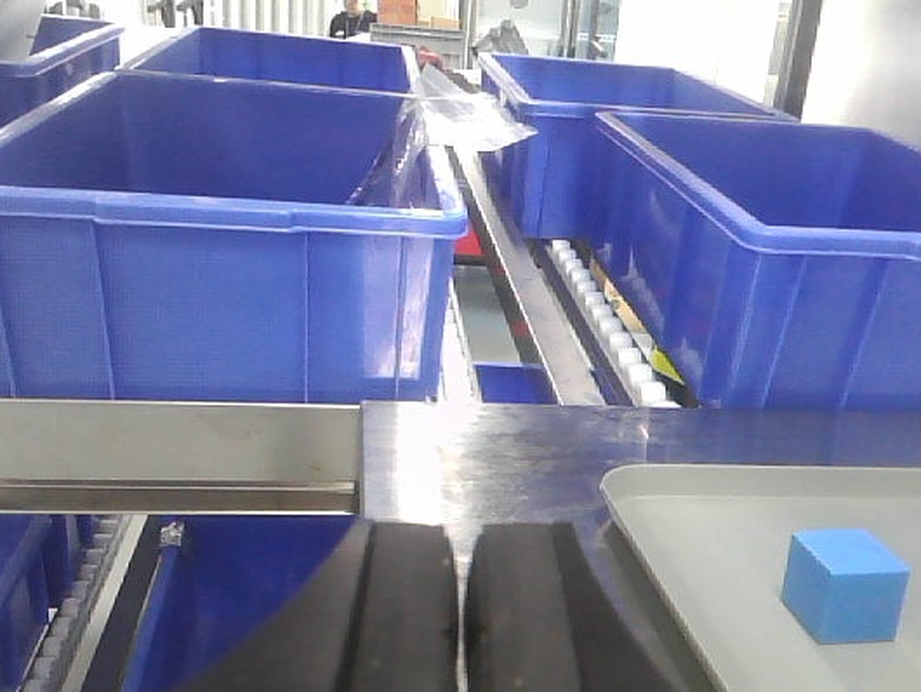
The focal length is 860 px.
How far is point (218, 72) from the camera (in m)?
1.324
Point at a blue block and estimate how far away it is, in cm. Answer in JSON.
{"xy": [843, 581], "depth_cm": 35.6}
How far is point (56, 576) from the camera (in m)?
1.204
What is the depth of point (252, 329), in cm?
59.5
